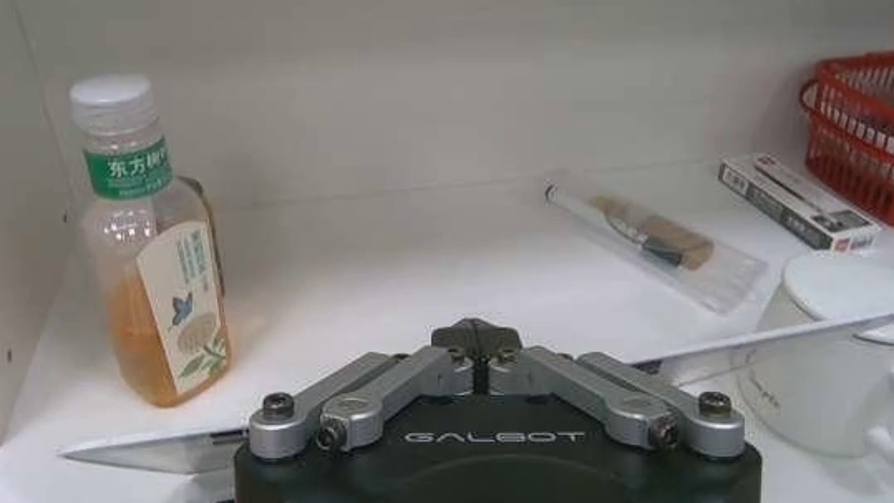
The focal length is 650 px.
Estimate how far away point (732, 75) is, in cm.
62.8
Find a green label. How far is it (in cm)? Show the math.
Position in the image: (130, 171)
Edge pixels: (126, 153), (133, 199)
Size in the image = √((133 - 126)² + (199 - 153)²) = 47 px
True size ≈ 2.3 cm
Distance from the camera = focal length × true size / size in the image = 650 × 2.3 / 47 = 31.8 cm
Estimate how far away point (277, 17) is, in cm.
49.5
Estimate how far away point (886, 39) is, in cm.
65.4
